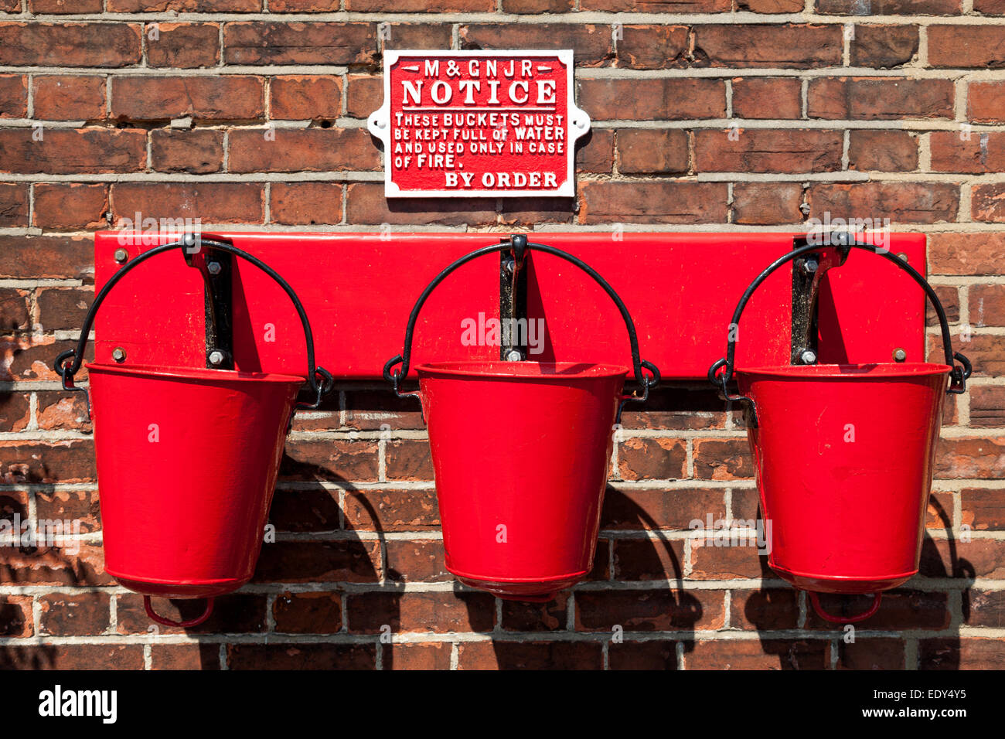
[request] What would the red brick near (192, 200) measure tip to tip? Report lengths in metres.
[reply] 0.22 meters
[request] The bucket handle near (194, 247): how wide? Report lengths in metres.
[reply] 0.28 meters
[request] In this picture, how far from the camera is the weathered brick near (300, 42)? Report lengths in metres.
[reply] 1.64 meters
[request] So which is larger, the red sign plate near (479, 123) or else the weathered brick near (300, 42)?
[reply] The red sign plate
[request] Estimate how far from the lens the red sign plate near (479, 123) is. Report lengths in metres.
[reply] 1.64 meters
